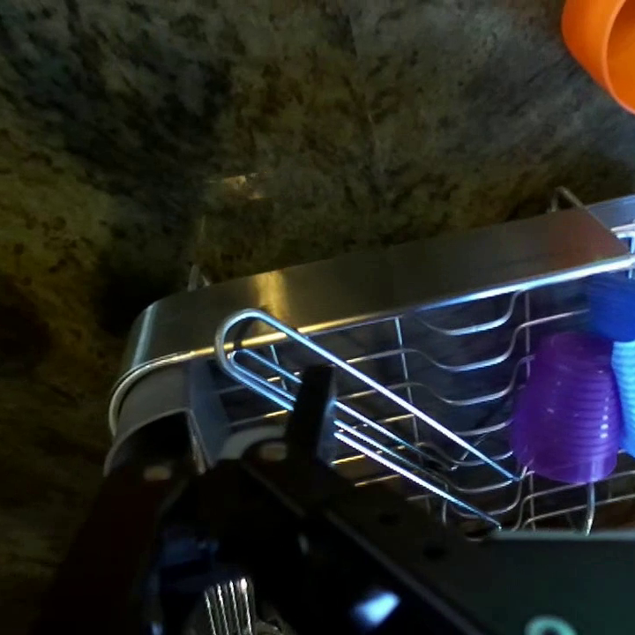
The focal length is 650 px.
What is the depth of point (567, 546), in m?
0.09
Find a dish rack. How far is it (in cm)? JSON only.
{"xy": [380, 278], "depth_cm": 36.7}
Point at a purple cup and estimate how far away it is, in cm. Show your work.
Location: (569, 410)
Edge pixels: (563, 482), (569, 331)
Size in the image = √((569 - 563)² + (482 - 331)²) = 151 px
Actual size ≈ 10.1 cm
Distance from the camera = focal length · actual size / size in the image = 650 · 10.1 / 151 = 43.5 cm
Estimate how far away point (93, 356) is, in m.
0.47
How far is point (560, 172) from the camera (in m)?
0.45
